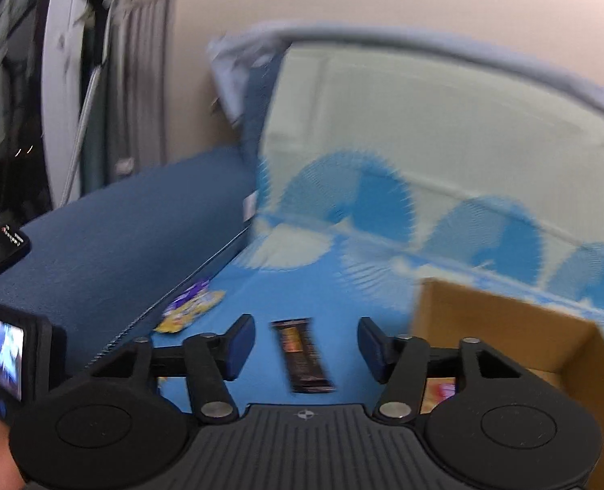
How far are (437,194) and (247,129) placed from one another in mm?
409

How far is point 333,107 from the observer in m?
0.553

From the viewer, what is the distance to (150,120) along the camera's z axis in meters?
0.810

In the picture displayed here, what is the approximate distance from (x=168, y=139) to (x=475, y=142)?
2.974ft

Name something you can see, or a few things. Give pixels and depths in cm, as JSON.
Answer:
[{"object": "dark bar", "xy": [302, 354], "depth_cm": 40.6}, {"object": "cardboard box", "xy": [512, 336], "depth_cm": 28.7}]

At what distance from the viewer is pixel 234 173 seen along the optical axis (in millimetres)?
611

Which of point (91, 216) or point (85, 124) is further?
point (85, 124)

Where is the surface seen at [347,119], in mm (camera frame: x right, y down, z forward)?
(87, -245, 549)

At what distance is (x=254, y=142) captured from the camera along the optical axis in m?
0.607

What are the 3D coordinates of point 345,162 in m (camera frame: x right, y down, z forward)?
(0.083, -0.161, 0.566)

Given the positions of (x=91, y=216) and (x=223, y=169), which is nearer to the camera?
(x=91, y=216)

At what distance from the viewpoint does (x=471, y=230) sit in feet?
1.675

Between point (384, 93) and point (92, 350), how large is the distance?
2.072 ft

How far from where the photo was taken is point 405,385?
0.065 m

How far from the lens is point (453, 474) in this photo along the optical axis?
1.40 inches

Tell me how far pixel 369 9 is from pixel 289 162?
0.460 m

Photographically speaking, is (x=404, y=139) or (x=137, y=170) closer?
(x=404, y=139)

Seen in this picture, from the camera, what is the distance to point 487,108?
453mm
